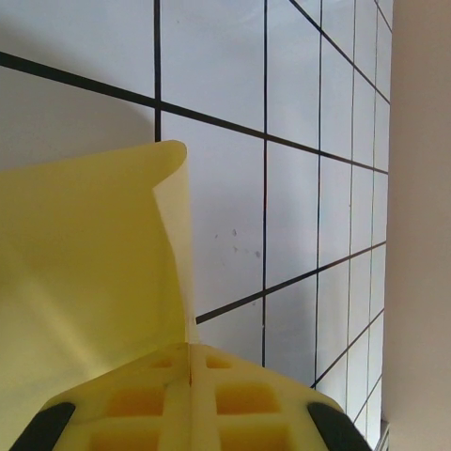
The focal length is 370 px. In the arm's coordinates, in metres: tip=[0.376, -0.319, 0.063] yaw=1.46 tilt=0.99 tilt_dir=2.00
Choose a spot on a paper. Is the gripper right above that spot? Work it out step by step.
Paper: at (56, 262)
Going straight down, the gripper lands at: (66, 328)
Offset right in the picture ≈ -0.003 m
Offset up in the picture ≈ 0.022 m
Picture right, in the arm's axes = (cos(yaw), sin(yaw)) = (cos(1.46), sin(1.46)) = (0.111, 0.994)
Picture up, in the arm's axes = (-sin(yaw), cos(yaw)) = (-0.994, 0.111)
Move = offset right × picture right + offset up × picture up = -0.003 × (0.111, 0.994) + 0.022 × (-0.994, 0.111) = (-0.022, -0.001) m
New position = tip + move = (0.376, -0.319) + (-0.022, -0.001) = (0.354, -0.320) m
Distance to move = √((-0.022)² + (-0.001)²) = 0.022 m
Lined up (within 0.02 m)? 0.022 ≥ 0.02, so no
